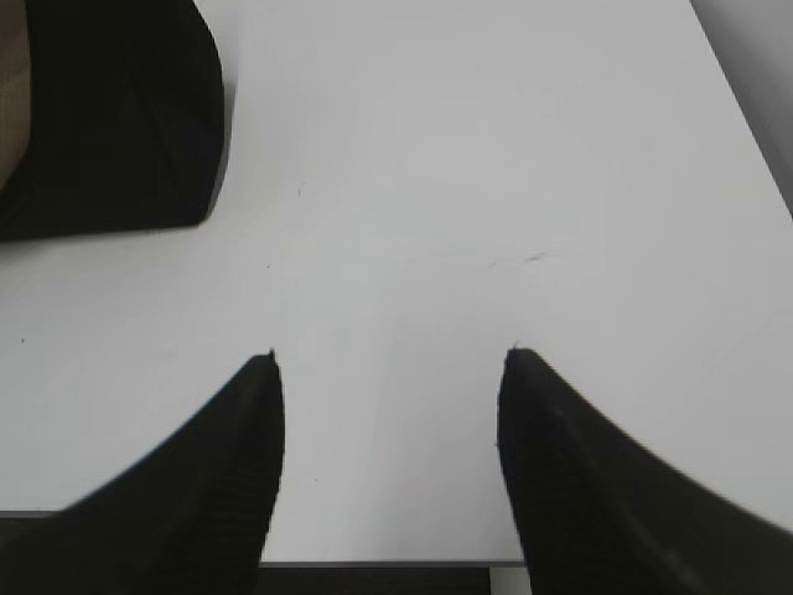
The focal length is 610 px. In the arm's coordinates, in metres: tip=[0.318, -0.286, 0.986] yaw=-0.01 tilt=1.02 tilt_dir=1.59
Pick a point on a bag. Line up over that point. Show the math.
Bag: at (118, 124)
Going straight down, the gripper lands at: (405, 569)
Offset right in the image: about -0.155 m
Offset up in the image: about 0.220 m
Image right, in the arm's axes = (cos(yaw), sin(yaw)) = (cos(-0.01), sin(-0.01)) = (1.000, -0.010)
Image up, in the arm's axes = (-sin(yaw), cos(yaw)) = (0.010, 1.000)
Move = offset right * image right + offset up * image up = -0.155 * (1.000, -0.010) + 0.220 * (0.010, 1.000) = (-0.153, 0.222) m
Goal = tip + move = (0.318, -0.286) + (-0.153, 0.222) = (0.165, -0.064) m
Distance to move = sqrt((-0.153)^2 + 0.222^2) = 0.270 m
Lined up to begin with (within 0.02 m)? 0.270 >= 0.02, so no
